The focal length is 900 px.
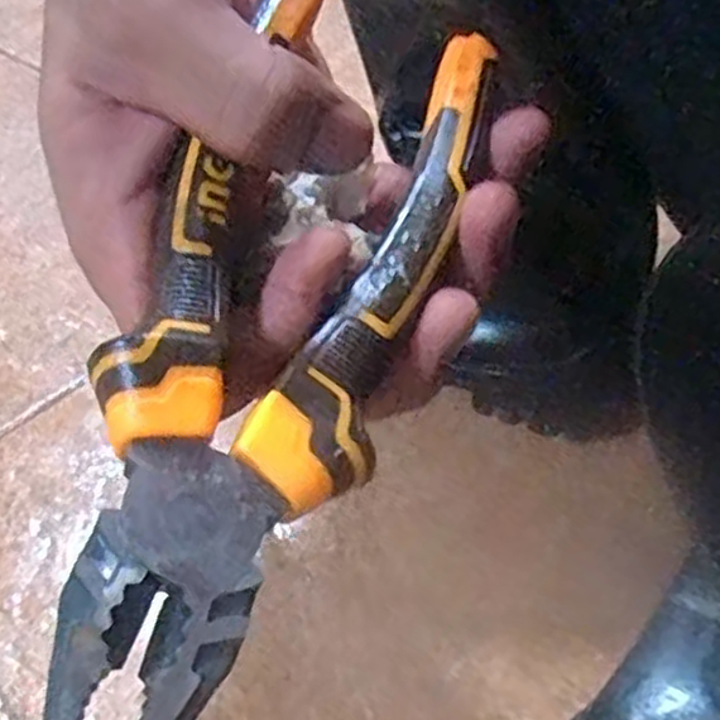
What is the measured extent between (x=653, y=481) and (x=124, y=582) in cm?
42.1

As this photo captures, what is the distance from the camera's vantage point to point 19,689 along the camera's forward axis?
1.324ft

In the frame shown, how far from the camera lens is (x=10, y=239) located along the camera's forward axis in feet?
2.145

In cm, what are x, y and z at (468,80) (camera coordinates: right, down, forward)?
(2.4, -6.5, 21.7)

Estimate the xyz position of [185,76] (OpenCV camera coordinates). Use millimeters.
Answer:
(-34, -54, 170)

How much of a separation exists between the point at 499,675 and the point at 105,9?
1.192ft

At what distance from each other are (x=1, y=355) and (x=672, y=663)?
41.7 centimetres

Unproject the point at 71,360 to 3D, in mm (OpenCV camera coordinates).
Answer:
(-188, 0, 567)

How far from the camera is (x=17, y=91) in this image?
810mm

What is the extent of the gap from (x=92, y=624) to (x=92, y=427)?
15.50 inches

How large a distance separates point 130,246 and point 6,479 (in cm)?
34.9

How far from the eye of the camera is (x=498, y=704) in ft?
1.409

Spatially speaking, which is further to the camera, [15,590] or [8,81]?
[8,81]

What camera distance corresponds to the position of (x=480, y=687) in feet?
1.425

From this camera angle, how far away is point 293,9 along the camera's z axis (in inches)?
8.41

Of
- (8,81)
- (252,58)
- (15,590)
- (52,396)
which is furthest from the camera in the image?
(8,81)

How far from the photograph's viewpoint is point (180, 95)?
172 mm

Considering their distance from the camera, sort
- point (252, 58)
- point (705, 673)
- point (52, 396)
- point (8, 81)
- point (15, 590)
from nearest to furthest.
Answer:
point (252, 58)
point (705, 673)
point (15, 590)
point (52, 396)
point (8, 81)

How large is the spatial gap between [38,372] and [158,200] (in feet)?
1.331

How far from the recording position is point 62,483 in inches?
19.22

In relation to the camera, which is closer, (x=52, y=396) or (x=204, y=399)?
(x=204, y=399)

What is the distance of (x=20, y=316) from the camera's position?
585mm
